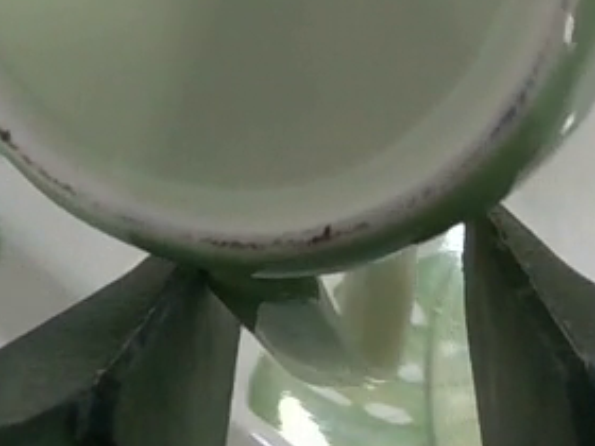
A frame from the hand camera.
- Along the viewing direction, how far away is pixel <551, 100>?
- 88 millimetres
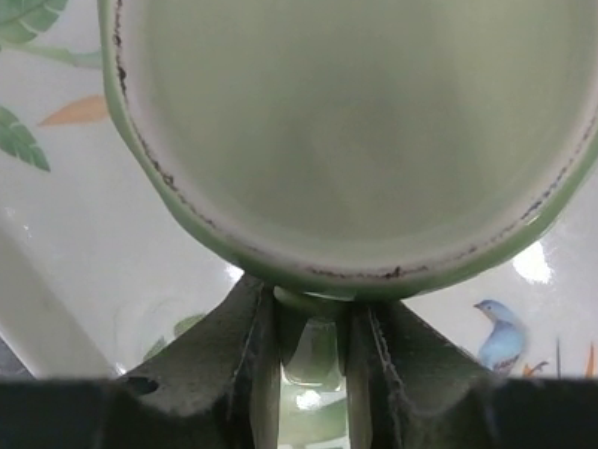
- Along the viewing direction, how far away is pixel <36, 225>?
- 199 millimetres
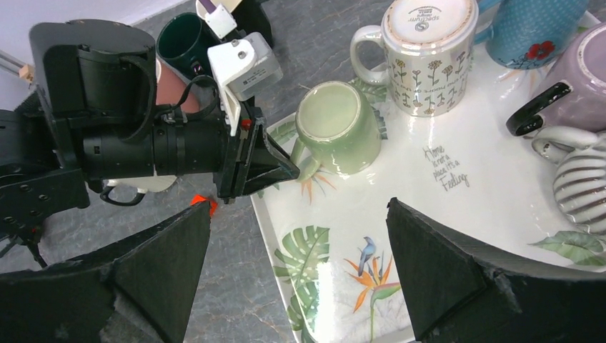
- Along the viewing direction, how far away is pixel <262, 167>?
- 320 millimetres
